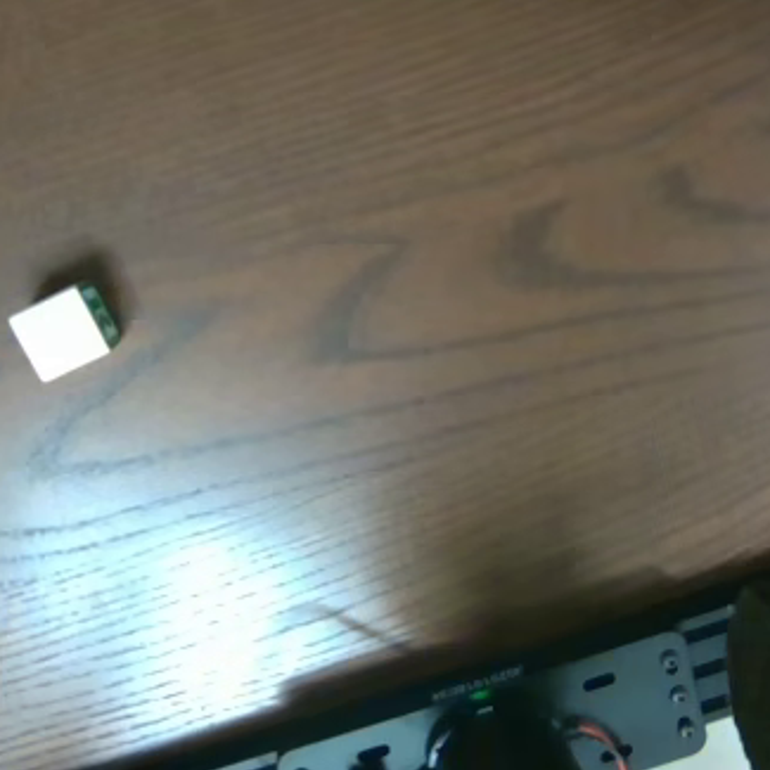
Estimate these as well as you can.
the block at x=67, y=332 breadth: 36 mm
